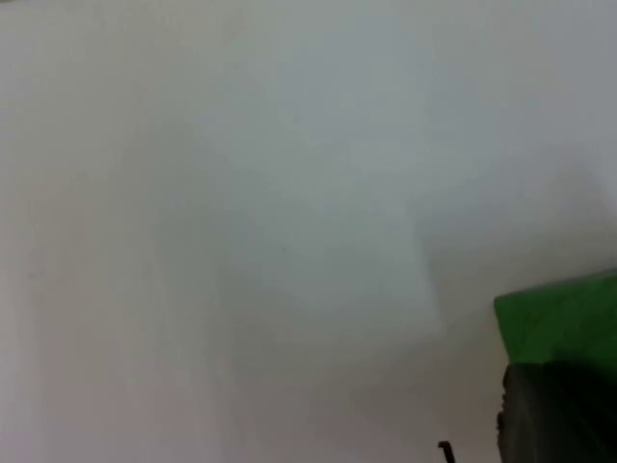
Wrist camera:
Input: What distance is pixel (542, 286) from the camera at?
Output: Approx. 158mm
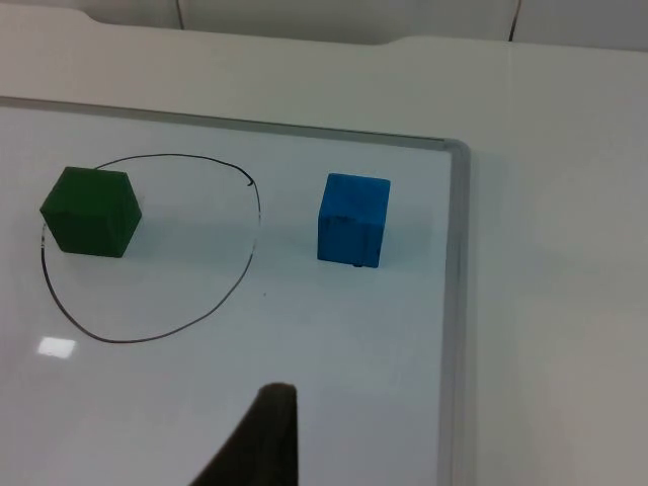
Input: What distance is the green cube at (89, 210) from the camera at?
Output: Approx. 461mm
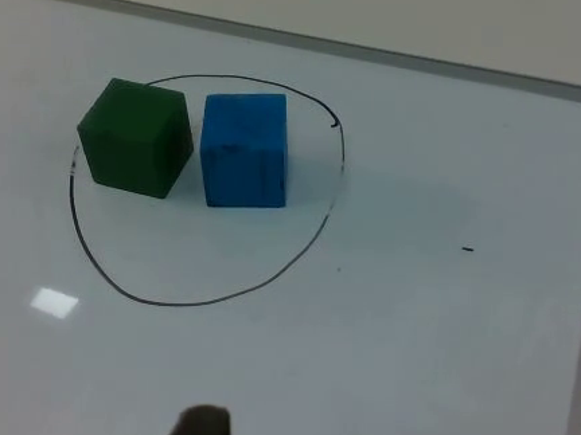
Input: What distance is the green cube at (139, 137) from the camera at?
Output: Approx. 483mm
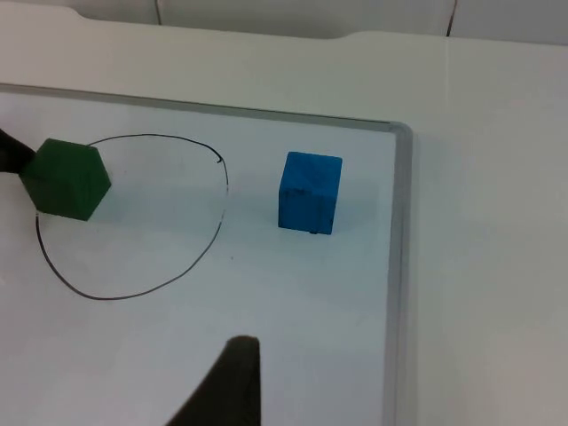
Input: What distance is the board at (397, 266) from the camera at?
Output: Approx. 470mm
